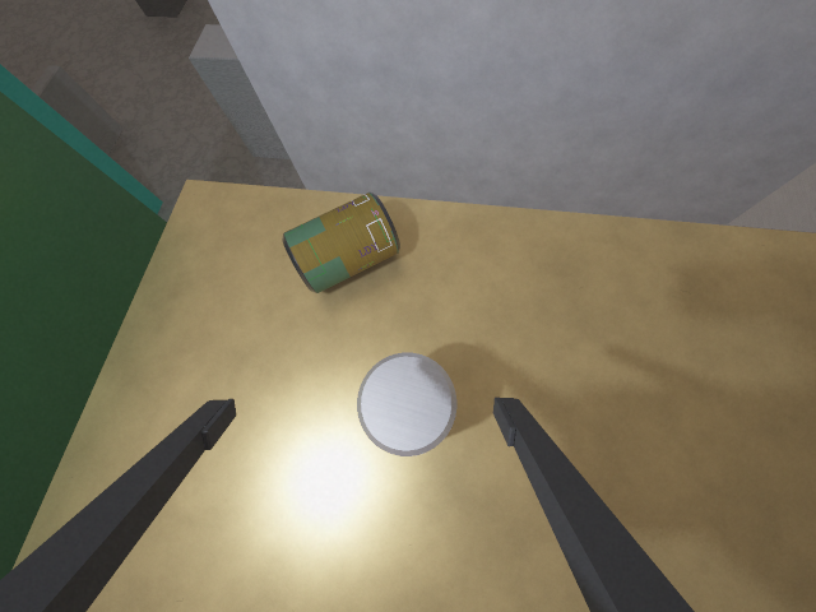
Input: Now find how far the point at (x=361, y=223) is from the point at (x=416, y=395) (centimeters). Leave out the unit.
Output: 19
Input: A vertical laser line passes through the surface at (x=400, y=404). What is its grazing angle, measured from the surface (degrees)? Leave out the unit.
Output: 90
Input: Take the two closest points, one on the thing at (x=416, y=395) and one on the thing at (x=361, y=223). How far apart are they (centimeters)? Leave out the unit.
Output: 12
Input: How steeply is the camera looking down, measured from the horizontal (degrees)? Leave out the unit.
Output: 70
